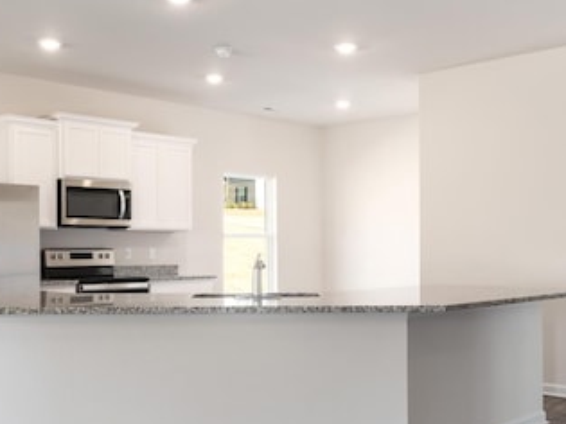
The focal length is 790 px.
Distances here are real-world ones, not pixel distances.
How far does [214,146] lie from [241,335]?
4.65m

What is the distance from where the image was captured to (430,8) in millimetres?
4771

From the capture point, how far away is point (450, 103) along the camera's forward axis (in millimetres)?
6367

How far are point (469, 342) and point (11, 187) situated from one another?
11.1 ft

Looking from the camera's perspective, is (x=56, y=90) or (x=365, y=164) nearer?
(x=56, y=90)

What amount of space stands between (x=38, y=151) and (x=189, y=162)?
165 cm

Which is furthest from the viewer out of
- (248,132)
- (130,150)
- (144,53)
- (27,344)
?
(248,132)

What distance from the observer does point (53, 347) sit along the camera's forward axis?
358 cm

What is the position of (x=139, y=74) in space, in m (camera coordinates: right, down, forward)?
(-1.17, -1.11, 6.40)

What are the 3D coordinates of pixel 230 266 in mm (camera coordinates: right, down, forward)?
(-559, 588, 8358)

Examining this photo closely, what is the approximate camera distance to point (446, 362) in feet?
12.9

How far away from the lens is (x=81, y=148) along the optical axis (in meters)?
6.38

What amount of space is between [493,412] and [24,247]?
134 inches

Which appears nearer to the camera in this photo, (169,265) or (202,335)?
(202,335)

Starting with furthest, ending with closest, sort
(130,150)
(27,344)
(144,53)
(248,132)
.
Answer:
(248,132)
(130,150)
(144,53)
(27,344)

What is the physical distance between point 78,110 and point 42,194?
1051mm

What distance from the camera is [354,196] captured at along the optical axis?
8.99 m

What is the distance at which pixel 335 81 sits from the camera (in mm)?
6765

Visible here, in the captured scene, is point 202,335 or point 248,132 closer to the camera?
point 202,335

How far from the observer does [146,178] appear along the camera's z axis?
276 inches

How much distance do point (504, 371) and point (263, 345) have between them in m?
1.56

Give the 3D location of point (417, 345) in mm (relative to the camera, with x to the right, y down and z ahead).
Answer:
(640, 638, 3729)

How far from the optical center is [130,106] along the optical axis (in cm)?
728
